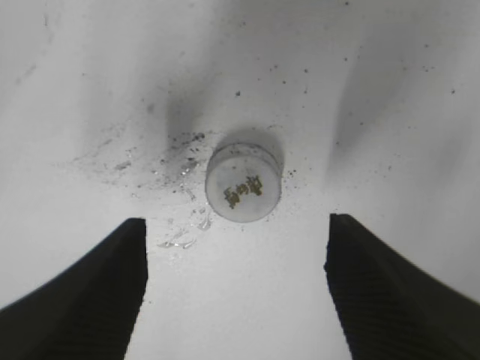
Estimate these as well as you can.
[request] Q: fingertip offset to the cap seen at x=244, y=184 in gripper frame, in meters? Round it. Answer in a sentence.
[reply] The move is 0.00 m to the right, 0.01 m up and 0.02 m forward.
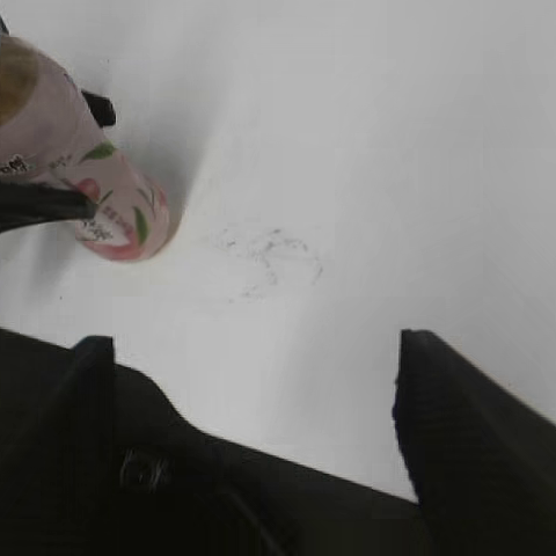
[request] Q: fingertip offset to the master kong oolong tea bottle seen at x=53, y=152 in gripper frame, in meters? Round it. Answer in a sentence.
[reply] The move is 0.09 m to the left, 0.01 m up and 0.17 m forward.
